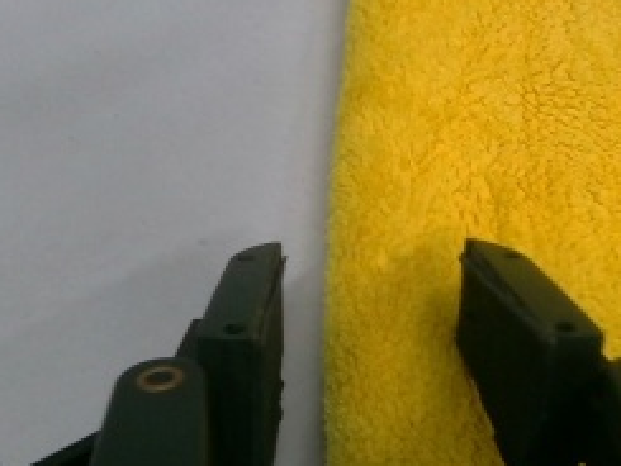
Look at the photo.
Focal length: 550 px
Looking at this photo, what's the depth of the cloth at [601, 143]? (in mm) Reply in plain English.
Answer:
I'd say 121 mm.
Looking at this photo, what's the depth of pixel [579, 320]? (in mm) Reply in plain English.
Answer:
I'd say 70 mm.
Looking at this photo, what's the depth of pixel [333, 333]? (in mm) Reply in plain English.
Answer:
I'd say 96 mm.
